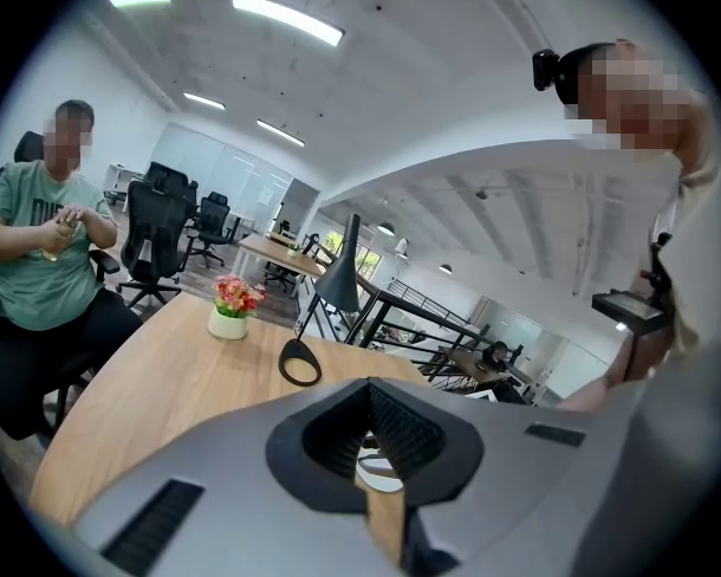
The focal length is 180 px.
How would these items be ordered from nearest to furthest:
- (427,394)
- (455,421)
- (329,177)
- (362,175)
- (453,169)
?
1. (455,421)
2. (427,394)
3. (453,169)
4. (362,175)
5. (329,177)

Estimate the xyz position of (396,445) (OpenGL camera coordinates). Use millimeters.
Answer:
(18, -81, -74)

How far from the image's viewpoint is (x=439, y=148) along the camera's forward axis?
3.910ft

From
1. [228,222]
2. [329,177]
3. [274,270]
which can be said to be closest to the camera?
[274,270]

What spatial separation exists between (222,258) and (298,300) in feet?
5.577

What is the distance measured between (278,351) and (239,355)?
136 mm

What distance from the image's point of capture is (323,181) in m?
4.675

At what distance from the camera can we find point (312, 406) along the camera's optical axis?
7.4cm

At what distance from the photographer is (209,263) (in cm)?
234.2

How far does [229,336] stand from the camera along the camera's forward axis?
47.4cm

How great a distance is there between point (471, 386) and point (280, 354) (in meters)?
3.686

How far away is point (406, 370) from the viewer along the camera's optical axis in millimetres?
879

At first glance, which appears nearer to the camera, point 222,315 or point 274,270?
point 222,315

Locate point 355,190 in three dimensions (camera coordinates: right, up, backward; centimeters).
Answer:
(-9.6, 172.6, -291.8)

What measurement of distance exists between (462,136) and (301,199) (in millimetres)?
4755

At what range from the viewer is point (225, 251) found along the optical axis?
3.104 m

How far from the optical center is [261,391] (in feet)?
1.264

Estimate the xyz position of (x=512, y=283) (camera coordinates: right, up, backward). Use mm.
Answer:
(4485, 150, -4332)

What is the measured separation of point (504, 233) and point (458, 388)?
10.935 ft

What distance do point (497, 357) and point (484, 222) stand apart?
2.870m

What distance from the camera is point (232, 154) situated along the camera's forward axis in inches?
131.04

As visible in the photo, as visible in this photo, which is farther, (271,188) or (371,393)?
(271,188)

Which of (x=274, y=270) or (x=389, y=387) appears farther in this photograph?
(x=274, y=270)
